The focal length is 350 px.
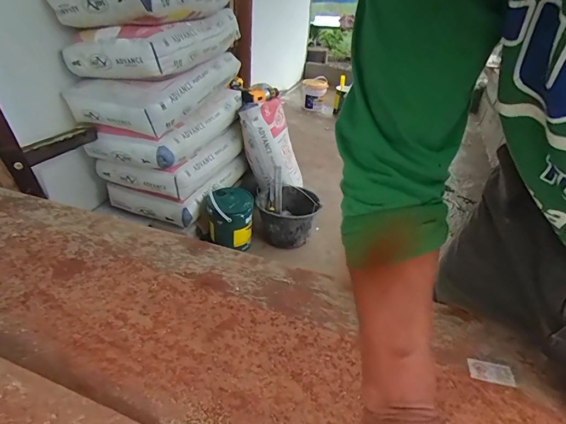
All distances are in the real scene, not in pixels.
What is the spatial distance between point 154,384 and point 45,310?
0.209 meters

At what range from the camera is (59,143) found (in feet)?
3.302

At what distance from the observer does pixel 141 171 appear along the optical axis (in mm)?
1165

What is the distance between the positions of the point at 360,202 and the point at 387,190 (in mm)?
23

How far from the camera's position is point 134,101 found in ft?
3.348

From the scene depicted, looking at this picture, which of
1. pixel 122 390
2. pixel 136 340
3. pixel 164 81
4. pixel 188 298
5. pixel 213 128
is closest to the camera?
pixel 122 390

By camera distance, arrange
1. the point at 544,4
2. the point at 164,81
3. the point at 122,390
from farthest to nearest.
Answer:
the point at 164,81, the point at 122,390, the point at 544,4

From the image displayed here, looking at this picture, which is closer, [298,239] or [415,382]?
[415,382]

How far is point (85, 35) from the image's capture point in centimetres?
93.5

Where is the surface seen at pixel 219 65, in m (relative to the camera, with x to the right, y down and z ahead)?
(-0.228, -0.526, 1.248)

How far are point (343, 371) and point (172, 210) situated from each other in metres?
0.986

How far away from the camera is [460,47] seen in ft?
0.733

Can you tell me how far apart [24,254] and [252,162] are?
1.049 metres

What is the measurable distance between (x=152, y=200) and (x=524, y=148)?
115.0cm

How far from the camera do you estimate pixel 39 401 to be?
36.5cm

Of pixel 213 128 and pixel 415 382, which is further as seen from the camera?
pixel 213 128

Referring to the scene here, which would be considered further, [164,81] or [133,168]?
[133,168]

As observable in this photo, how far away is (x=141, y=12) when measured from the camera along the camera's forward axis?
33.93 inches

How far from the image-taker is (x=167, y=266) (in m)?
0.572

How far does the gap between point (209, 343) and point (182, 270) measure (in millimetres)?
150

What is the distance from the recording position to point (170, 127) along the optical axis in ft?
3.581

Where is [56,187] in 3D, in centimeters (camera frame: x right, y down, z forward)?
(-70.3, -7.6, 107.9)

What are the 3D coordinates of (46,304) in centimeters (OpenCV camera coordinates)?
(-33.6, 13.2, 49.4)
